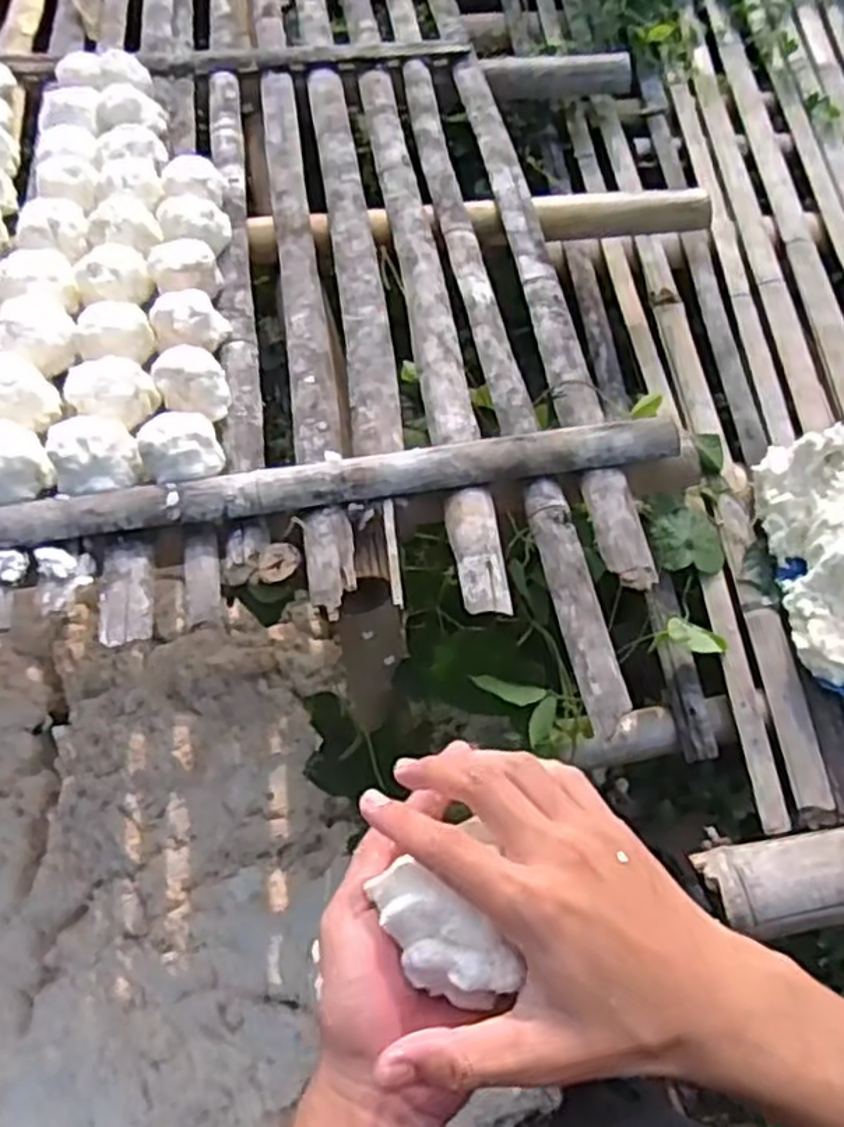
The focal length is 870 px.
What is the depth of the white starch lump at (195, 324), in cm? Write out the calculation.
Opposite edges: (149, 322), (229, 323)
Physical size ≈ 8.1 cm
Size in the image = √((229 − 149)² + (323 − 322)²) = 80 px
Distance = focal length × physical size ÷ size in the image = 870 × 8.1 ÷ 80 = 88.1 cm
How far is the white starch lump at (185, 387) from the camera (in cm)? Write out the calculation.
Opposite edges: (154, 383), (228, 384)
Physical size ≈ 7.1 cm
Size in the image = √((228 − 154)² + (384 − 383)²) = 74 px
Distance = focal length × physical size ÷ size in the image = 870 × 7.1 ÷ 74 = 83.5 cm
